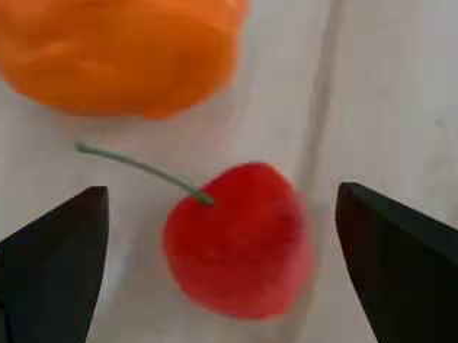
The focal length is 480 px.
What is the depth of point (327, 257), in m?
0.142
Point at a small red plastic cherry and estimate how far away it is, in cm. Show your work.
Position in the image: (237, 240)
Opposite edges: (216, 177), (262, 318)
Apparent span = √((262 - 216)² + (318 - 177)²) = 148 px
Actual span ≈ 3.8 cm
Distance = focal length × actual span / apparent span = 480 × 3.8 / 148 = 12.3 cm
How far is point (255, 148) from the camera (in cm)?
15.4
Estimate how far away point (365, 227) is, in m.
0.092
